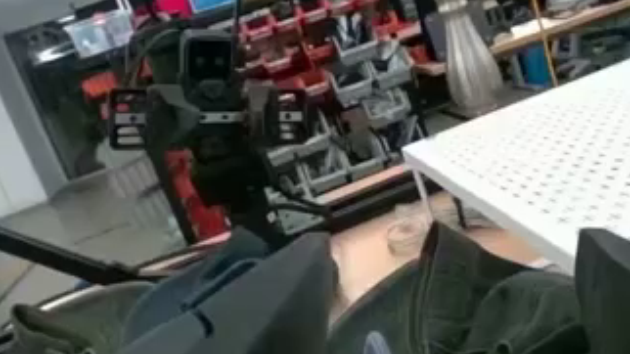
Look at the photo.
The distance from the camera to the spot at pixel (490, 323) is 0.44 m.
The camera depth at the spot at pixel (556, 108) is 0.45 m.
The camera depth at the spot at pixel (580, 173) is 0.32 m.
Measured from the camera, the spot at pixel (360, 143) is 2.52 m away.
From the spot at pixel (580, 173) to the spot at pixel (556, 108) it is 0.14 m.
Given the spot at pixel (308, 186) and the spot at pixel (57, 116), the farther one from the lens is the spot at pixel (57, 116).
The direct distance between the spot at pixel (413, 85) and the spot at pixel (308, 186) works out to 0.58 m.
